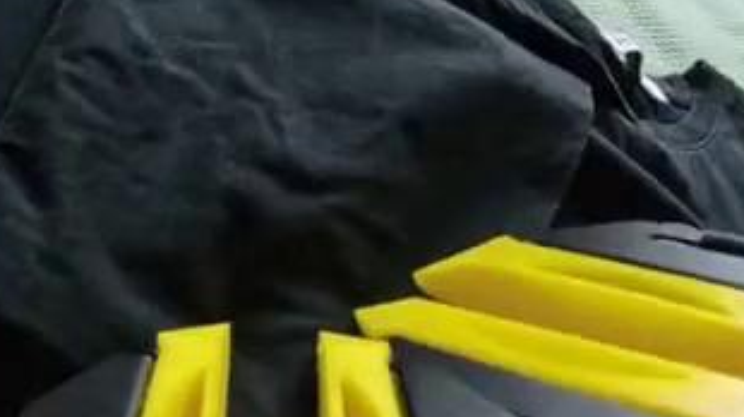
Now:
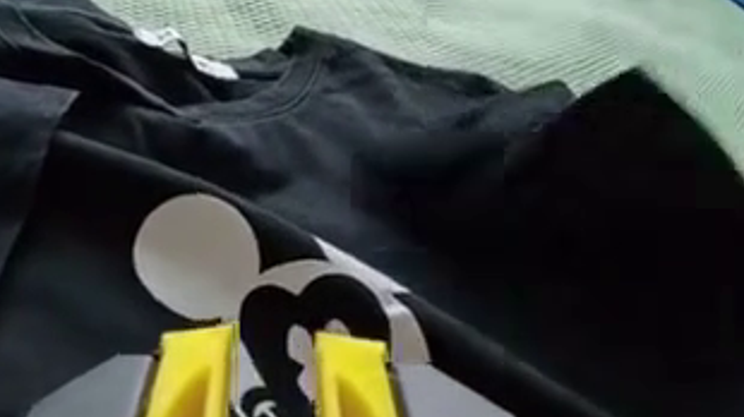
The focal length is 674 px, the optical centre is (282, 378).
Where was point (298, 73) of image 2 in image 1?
[704, 109]
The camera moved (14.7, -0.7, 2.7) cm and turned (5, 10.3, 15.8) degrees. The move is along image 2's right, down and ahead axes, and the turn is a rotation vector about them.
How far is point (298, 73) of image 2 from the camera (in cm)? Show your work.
Match in image 1: (704, 109)
Lens distortion: too large to triangulate
Estimated depth ≈ 41.9 cm
